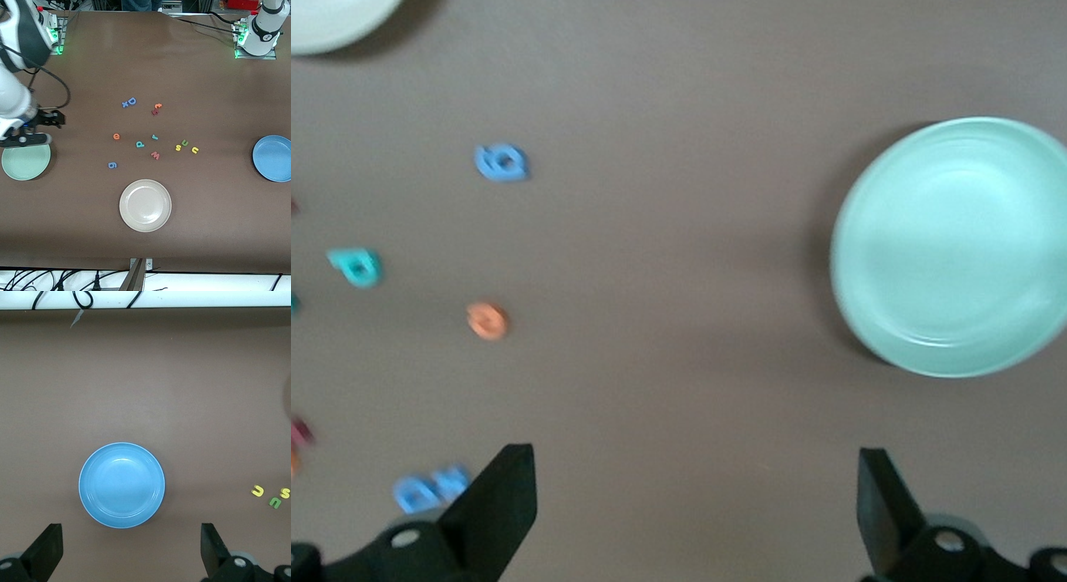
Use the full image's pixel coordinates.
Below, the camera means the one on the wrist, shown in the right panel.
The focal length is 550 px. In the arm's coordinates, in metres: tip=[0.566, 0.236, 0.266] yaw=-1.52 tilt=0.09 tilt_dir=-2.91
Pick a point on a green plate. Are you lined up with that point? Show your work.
Green plate: at (968, 247)
Where the gripper would land: (714, 264)
Gap right in the image ≈ 0.196 m
Gap up in the image ≈ 0.013 m
Image right, in the arm's axes = (cos(yaw), sin(yaw)) = (cos(-1.52), sin(-1.52)) = (0.051, -0.999)
Image up, in the arm's axes = (-sin(yaw), cos(yaw)) = (0.999, 0.051)
Move = gap right × image right + gap up × image up = 0.196 × (0.051, -0.999) + 0.013 × (0.999, 0.051) = (0.023, -0.195) m
New position = tip + move = (0.566, 0.236) + (0.023, -0.195) = (0.589, 0.041) m
Length of the move = √(0.023² + (-0.195)²) = 0.196 m
Lined up (within 0.02 m)? 0.196 ≥ 0.02, so no
